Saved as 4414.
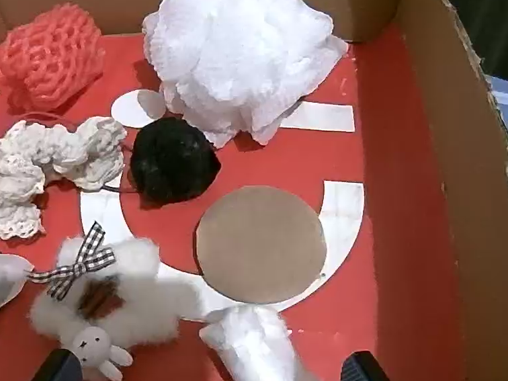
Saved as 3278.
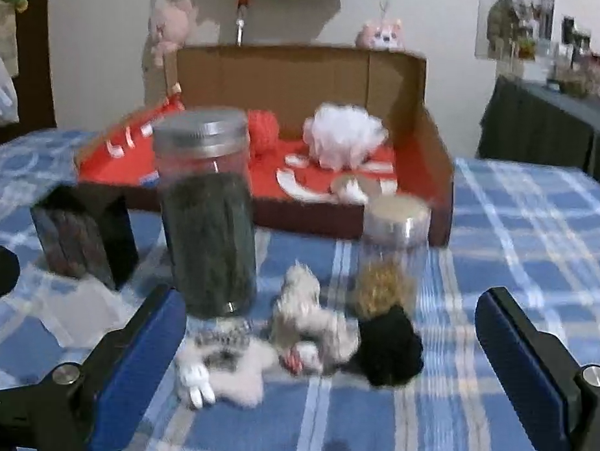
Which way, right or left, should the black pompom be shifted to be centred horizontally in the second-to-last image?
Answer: right
